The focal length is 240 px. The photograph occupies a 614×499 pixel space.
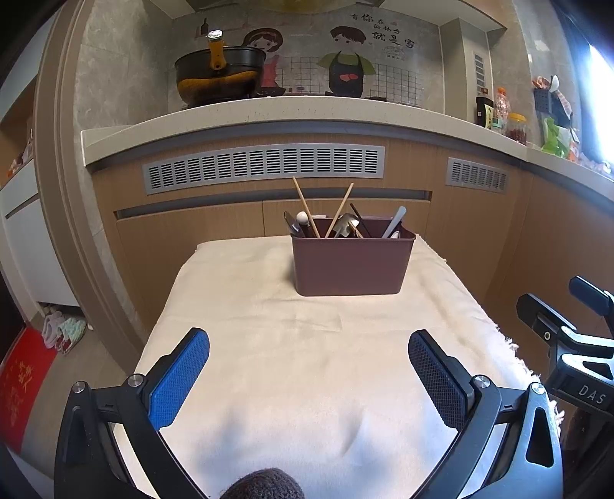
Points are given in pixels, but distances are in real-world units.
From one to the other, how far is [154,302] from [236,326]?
1.707 ft

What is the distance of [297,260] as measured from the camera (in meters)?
0.34

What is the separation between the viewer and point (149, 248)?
55.2 centimetres

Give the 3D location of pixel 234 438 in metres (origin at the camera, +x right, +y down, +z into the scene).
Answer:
(-0.072, 0.176, 0.175)

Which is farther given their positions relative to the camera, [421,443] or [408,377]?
[408,377]

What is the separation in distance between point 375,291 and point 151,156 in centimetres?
57.1

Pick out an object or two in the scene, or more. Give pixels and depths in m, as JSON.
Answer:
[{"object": "black pot", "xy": [219, 73], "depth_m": 0.469}, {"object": "brown utensil holder", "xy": [351, 265], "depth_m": 0.343}, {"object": "grey handle", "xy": [393, 223], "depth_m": 0.377}, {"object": "pale counter", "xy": [269, 111], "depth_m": 0.408}, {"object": "cream cloth", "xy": [269, 346], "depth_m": 0.287}]

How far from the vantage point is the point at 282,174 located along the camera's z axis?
19.69 inches

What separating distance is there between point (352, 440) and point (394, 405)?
0.06 metres

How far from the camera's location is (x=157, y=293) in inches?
24.70

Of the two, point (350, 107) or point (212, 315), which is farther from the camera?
point (350, 107)

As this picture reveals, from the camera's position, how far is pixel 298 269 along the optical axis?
13.87 inches

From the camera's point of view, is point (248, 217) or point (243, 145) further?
point (248, 217)

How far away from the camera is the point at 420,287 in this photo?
1.251ft

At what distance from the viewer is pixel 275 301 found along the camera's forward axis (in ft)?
1.20

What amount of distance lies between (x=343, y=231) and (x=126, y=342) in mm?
741

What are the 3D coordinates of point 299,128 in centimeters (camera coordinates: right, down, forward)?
(-1.9, -28.1, 45.2)

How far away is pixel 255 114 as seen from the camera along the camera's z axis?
1.334 ft
